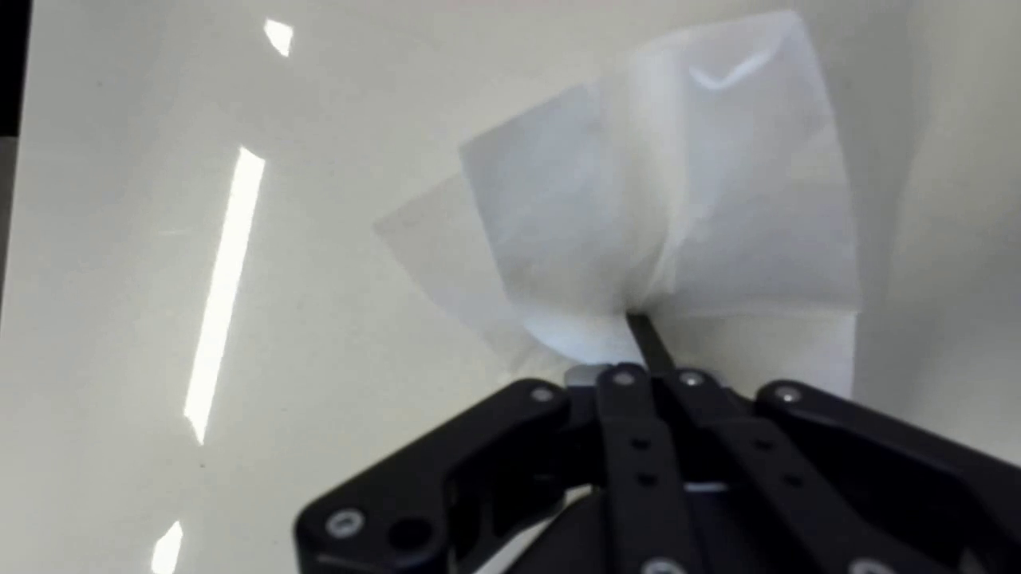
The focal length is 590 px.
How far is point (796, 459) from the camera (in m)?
0.094
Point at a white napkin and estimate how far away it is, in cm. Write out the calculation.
Position in the image: (657, 188)
Edge pixels: (415, 279), (849, 196)
Size in pixels = √((849 − 415)² + (279 − 196)²) = 442 px
True size ≈ 12.3 cm
Distance from the camera = focal length × true size ÷ size in pixels = 590 × 12.3 ÷ 442 = 16.4 cm
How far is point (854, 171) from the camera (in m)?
0.155
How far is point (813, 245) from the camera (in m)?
0.160
